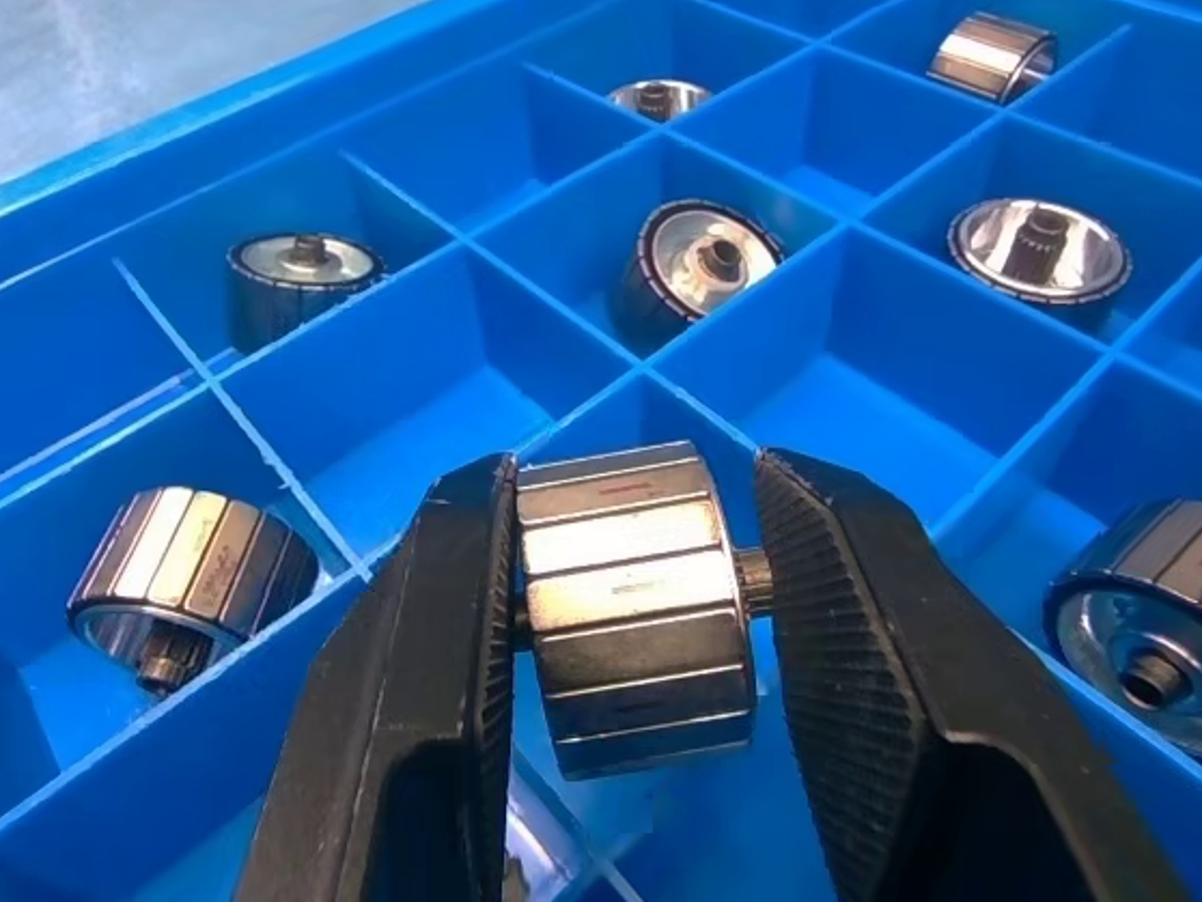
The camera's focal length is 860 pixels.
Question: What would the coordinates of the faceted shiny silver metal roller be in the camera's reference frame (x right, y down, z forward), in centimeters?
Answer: (0.9, 2.0, 8.7)

